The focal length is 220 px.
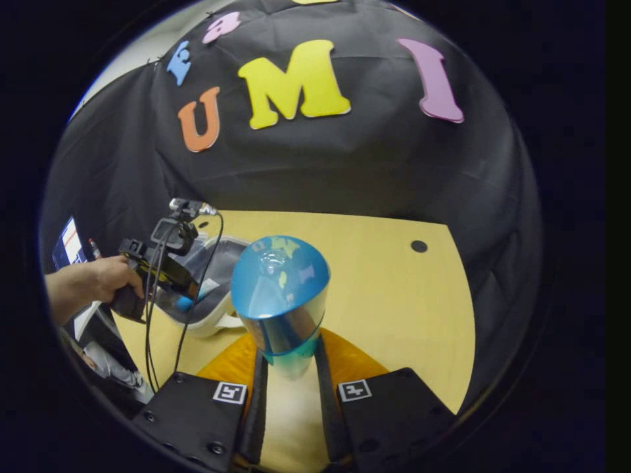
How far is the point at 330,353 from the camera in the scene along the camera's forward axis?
102 millimetres

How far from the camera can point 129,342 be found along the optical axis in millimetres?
341

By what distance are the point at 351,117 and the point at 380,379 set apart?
2.355ft

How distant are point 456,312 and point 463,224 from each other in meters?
0.448

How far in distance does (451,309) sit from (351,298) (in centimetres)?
23.7

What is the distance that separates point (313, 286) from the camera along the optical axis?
74 mm

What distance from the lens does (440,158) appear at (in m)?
0.576

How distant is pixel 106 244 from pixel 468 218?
1.665 metres

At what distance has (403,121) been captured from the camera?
0.539 m

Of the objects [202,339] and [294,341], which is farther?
[202,339]

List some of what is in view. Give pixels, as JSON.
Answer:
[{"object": "open suitcase", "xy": [217, 289]}]

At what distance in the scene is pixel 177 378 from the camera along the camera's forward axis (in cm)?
5.8

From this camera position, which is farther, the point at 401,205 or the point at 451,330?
the point at 401,205

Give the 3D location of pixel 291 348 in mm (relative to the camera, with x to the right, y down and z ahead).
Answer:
(-9, 57, 85)

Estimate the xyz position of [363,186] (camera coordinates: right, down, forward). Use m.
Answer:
(0.168, -0.194, 0.713)

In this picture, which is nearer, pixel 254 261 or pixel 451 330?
pixel 254 261

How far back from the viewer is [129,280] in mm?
203

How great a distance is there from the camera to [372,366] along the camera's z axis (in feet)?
0.286
